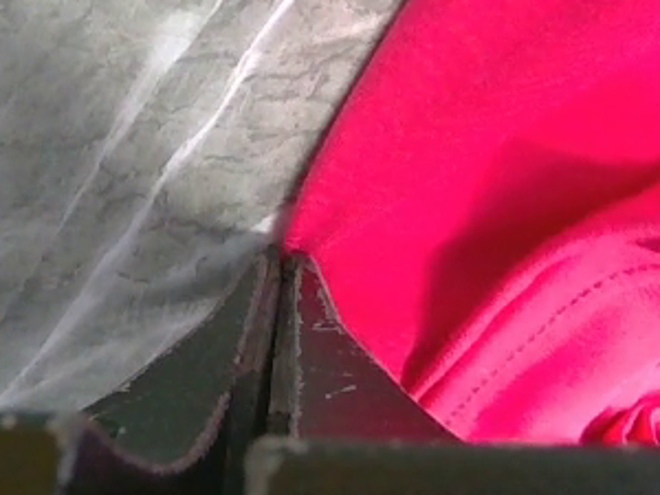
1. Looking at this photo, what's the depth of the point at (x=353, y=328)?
6.6 in
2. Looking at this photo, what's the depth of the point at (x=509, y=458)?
1.3 in
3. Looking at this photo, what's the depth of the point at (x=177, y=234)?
5.4 in
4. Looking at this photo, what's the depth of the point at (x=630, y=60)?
6.5 in
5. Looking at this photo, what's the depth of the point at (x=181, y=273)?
5.6 in
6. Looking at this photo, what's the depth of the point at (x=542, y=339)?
7.9 in
